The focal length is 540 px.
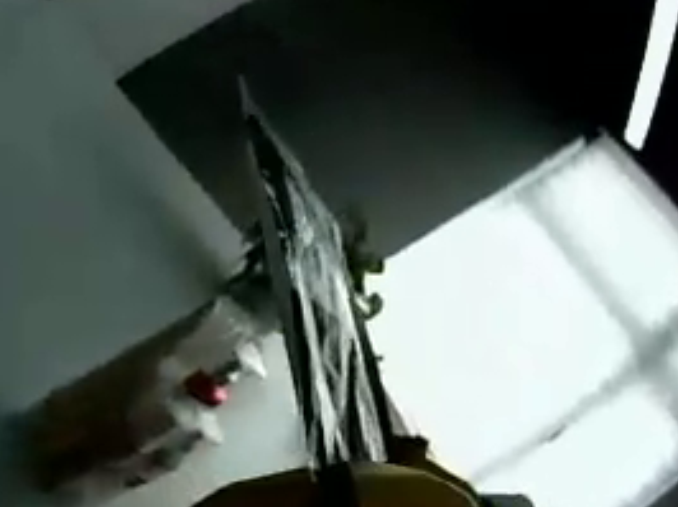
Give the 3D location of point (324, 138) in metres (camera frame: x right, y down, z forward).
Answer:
(-0.082, -0.686, 3.189)

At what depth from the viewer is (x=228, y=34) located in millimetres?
3620

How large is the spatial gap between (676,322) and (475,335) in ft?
3.51

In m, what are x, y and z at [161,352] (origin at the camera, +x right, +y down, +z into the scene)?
(-0.109, 0.063, 0.318)

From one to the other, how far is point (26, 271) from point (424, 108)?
296.0 cm

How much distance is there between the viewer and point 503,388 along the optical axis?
246.9 cm

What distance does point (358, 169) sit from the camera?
3074 millimetres

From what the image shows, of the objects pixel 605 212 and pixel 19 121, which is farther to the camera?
pixel 605 212

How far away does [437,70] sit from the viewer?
10.620 ft

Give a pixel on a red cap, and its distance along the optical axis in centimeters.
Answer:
(210, 388), 37.1 centimeters

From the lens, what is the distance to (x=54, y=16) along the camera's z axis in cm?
94.9

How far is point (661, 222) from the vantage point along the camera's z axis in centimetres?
257.5

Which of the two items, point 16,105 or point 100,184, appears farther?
point 100,184

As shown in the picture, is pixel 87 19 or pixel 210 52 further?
pixel 210 52

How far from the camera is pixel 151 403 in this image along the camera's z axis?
0.32 m

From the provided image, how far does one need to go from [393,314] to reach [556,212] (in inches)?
41.19

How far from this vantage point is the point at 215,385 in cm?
37.5

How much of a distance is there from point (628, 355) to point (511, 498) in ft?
8.18

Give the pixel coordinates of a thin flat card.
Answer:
(309, 291)
